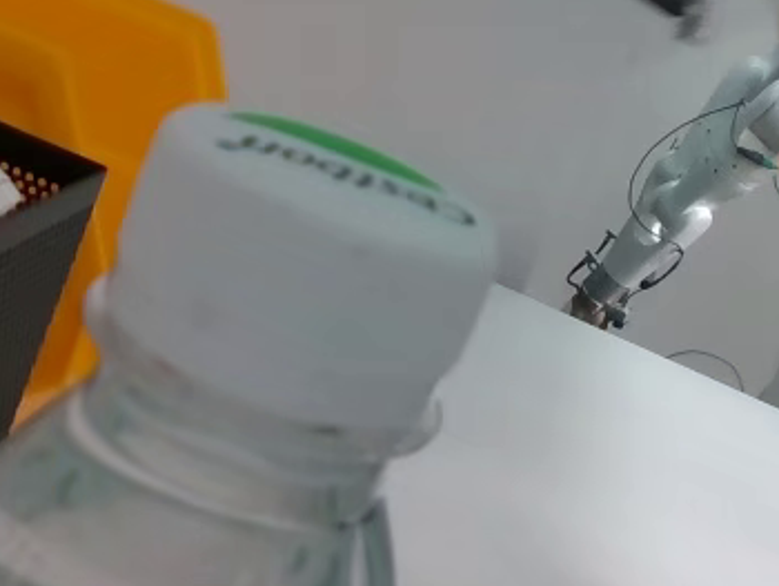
> What's the actual width across the white cap @ <297, 270>?
2.9 cm
> In this picture, how far from the camera is the white cap @ <297, 270>?
10.3 cm
